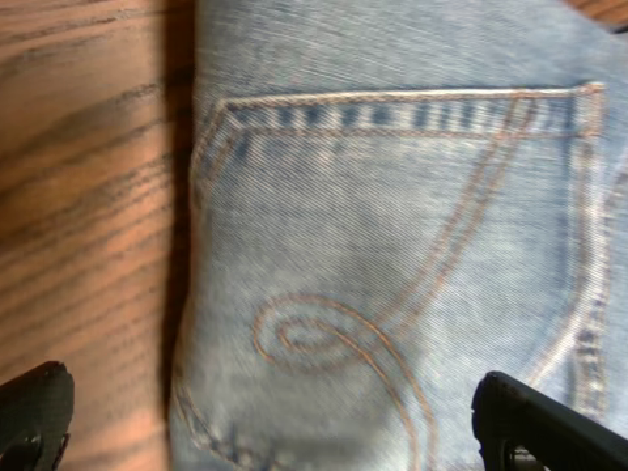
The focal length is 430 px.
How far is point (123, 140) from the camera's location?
0.119m

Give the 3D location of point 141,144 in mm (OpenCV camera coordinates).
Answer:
(-51, -27, 122)

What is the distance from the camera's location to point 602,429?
0.227 feet

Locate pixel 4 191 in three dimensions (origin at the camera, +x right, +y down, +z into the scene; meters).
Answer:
(-0.084, -0.012, 0.108)

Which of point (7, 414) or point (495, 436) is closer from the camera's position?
point (7, 414)

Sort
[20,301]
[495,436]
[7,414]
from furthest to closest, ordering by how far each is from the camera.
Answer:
1. [20,301]
2. [495,436]
3. [7,414]

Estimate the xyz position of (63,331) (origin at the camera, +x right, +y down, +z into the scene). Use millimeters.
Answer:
(-77, 29, 123)

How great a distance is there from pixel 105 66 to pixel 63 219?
0.045 m

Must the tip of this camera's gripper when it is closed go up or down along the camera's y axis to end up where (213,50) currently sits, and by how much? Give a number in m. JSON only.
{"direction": "up", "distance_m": 0.082}

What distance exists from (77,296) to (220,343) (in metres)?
0.046

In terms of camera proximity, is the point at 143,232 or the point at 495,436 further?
the point at 143,232

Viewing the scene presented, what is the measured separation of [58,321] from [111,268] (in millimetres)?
22

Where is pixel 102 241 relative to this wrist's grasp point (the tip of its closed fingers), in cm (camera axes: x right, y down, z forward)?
(-5.4, -3.2, 2.8)

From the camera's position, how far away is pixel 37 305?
118 millimetres

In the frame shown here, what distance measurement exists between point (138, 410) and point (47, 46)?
0.116m

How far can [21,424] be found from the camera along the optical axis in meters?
0.073

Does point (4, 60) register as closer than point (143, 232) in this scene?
Yes

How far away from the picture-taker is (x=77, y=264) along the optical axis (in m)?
0.121

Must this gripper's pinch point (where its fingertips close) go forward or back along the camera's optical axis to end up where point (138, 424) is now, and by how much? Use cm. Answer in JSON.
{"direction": "forward", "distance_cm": 4.7}

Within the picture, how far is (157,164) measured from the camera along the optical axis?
125mm

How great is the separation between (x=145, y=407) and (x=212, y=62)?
0.374 feet

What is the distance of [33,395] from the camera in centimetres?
7.6

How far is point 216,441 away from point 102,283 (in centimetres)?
6.3

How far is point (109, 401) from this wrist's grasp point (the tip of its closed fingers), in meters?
0.074

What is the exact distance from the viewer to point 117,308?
12.9cm

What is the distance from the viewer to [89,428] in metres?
0.133

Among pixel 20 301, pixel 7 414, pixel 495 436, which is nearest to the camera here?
pixel 7 414
